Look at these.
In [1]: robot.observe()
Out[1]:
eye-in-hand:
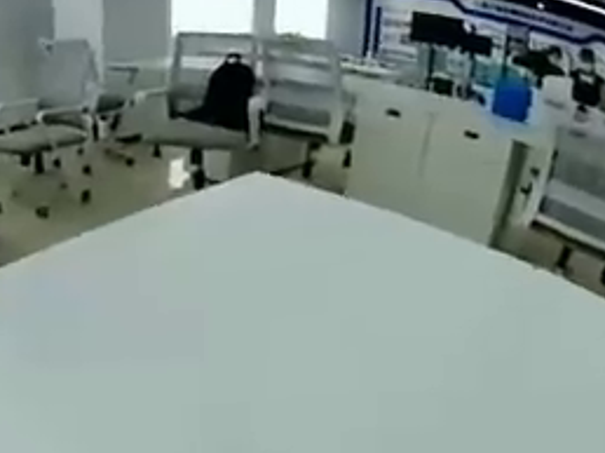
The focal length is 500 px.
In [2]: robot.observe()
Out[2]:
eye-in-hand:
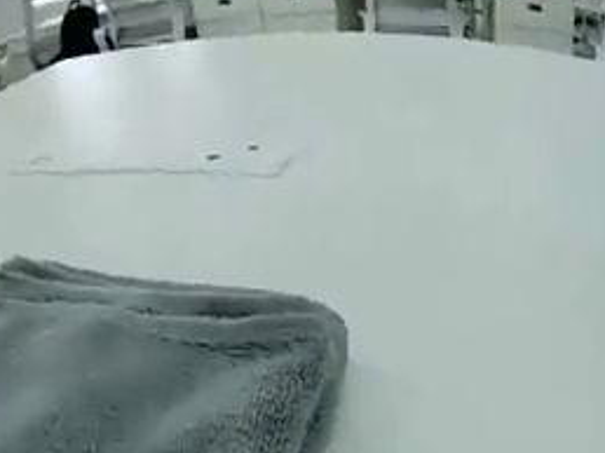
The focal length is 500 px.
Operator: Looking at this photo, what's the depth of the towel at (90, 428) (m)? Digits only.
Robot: 0.12
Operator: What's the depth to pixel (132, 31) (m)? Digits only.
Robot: 2.62
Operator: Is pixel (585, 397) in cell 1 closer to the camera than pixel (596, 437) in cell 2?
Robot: nope
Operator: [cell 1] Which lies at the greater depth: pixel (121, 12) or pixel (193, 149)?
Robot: pixel (121, 12)
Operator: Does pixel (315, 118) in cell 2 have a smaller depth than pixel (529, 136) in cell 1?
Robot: yep
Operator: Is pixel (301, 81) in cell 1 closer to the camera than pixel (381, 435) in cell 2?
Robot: nope
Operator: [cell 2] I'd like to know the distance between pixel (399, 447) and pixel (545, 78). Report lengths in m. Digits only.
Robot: 0.60
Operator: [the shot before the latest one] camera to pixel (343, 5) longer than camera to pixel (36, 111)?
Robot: yep
